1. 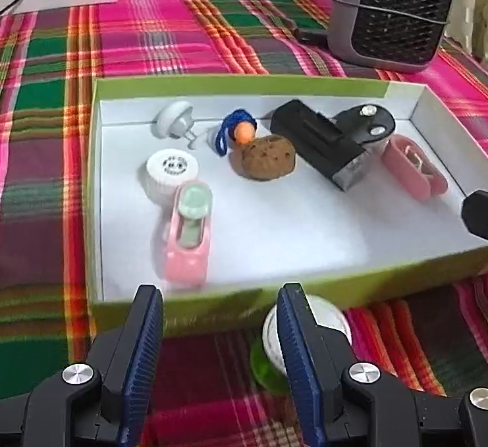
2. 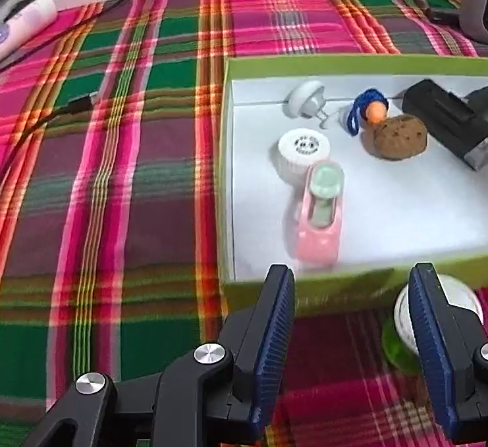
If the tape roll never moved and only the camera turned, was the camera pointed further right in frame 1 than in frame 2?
yes

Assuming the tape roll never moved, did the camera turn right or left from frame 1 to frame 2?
left

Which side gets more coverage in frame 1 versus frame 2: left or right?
right

